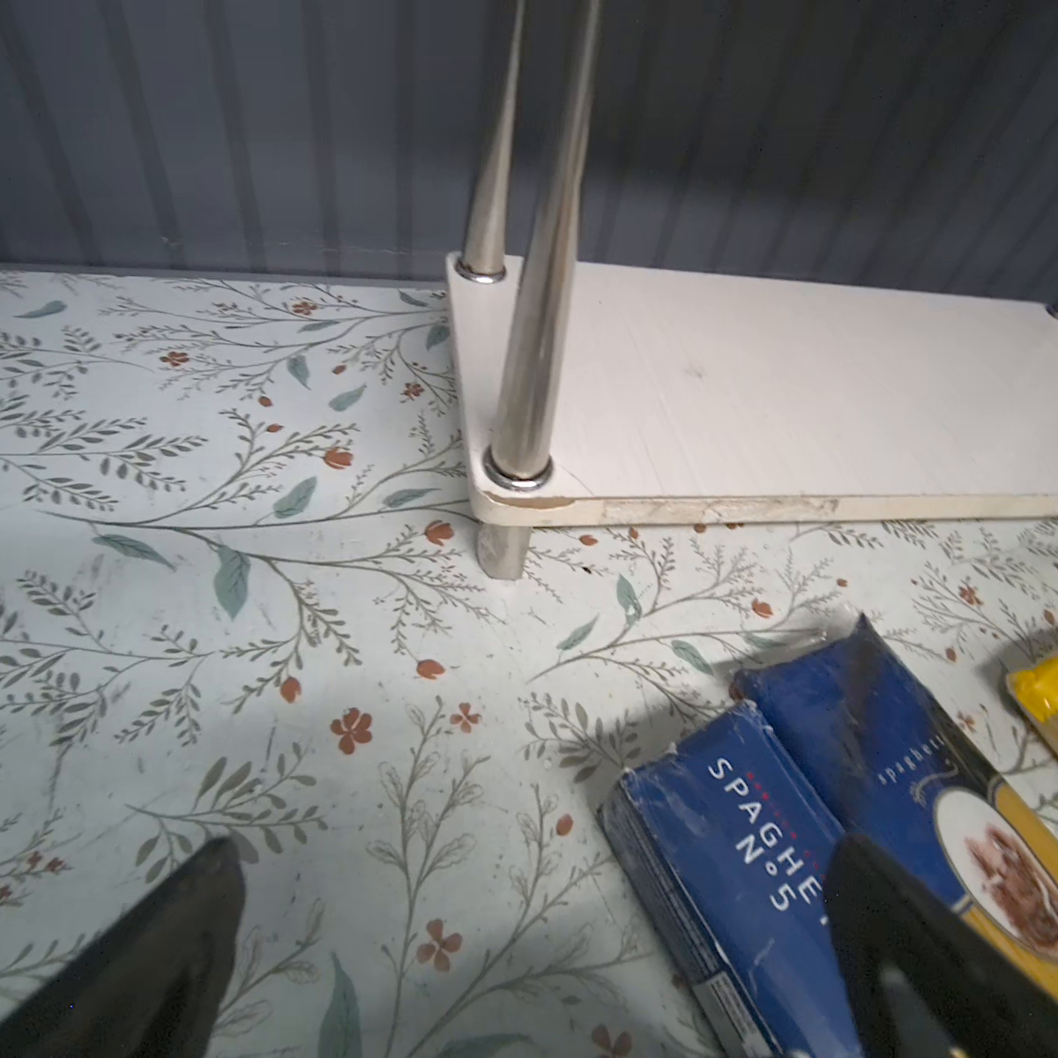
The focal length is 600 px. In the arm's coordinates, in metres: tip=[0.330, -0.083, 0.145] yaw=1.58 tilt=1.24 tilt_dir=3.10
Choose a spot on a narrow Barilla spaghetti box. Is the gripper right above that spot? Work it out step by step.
Narrow Barilla spaghetti box: at (718, 828)
Going straight down, the gripper lands at: (472, 1007)
Gap right in the image ≈ 0.076 m
Gap up in the image ≈ 0.040 m
Image right, in the arm's axes = (cos(yaw), sin(yaw)) = (cos(1.58), sin(1.58)) = (-0.009, 1.000)
Image up, in the arm's axes = (-sin(yaw), cos(yaw)) = (-1.000, -0.009)
Move = gap right * image right + gap up * image up = 0.076 * (-0.009, 1.000) + 0.040 * (-1.000, -0.009) = (-0.041, 0.076) m
Target = tip + move = (0.330, -0.083) + (-0.041, 0.076) = (0.289, -0.007) m
Length of the move = sqrt((-0.041)^2 + 0.076^2) = 0.086 m
Lined up (within 0.02 m)? 0.086 >= 0.02, so no
